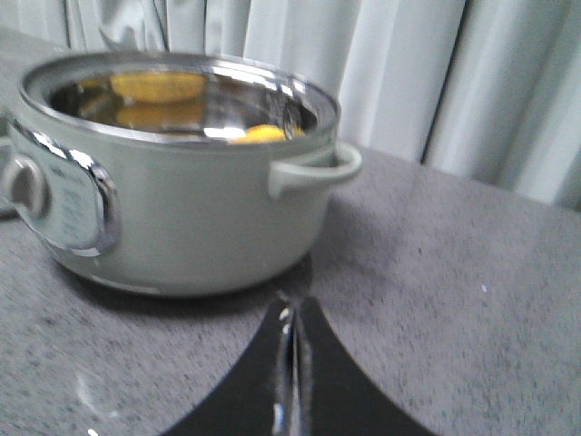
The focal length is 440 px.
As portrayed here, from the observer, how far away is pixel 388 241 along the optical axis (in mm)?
448

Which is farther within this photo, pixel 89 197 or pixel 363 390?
pixel 89 197

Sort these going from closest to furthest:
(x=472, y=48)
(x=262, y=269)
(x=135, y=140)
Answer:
1. (x=135, y=140)
2. (x=262, y=269)
3. (x=472, y=48)

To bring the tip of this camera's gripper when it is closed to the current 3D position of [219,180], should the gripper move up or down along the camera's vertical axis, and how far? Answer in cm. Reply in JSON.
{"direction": "up", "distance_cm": 4.9}

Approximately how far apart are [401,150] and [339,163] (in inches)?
13.87

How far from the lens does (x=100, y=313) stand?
0.31 metres

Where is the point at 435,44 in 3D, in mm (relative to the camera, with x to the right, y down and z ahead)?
(180, -208, 569)

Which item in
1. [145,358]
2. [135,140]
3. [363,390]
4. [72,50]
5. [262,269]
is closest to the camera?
[363,390]

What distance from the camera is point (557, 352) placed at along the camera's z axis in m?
0.34

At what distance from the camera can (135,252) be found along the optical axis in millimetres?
284

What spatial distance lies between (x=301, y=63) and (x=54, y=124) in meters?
0.48

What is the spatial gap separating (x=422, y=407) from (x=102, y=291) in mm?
237

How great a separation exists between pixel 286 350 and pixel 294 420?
0.03m

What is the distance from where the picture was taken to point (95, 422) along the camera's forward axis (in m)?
0.24

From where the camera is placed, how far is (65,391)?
257 millimetres

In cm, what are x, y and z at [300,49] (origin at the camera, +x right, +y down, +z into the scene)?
(0.9, -24.0, 67.5)

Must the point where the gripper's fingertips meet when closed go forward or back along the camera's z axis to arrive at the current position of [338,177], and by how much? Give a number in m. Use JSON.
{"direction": "forward", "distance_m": 0.160}

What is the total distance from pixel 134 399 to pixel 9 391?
6.9 centimetres

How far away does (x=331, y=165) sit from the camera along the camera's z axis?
0.32m

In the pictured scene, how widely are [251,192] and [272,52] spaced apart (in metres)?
0.47

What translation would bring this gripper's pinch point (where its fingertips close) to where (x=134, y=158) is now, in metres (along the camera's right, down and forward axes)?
(-0.092, -0.061, 0.140)

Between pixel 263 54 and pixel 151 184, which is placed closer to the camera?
pixel 151 184

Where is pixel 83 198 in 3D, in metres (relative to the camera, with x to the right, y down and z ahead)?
(-0.125, -0.006, 0.266)

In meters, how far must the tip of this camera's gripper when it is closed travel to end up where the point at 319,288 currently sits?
0.25

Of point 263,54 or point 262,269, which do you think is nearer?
point 262,269

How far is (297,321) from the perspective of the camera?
9.9 cm

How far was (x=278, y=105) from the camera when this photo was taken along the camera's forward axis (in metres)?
0.44
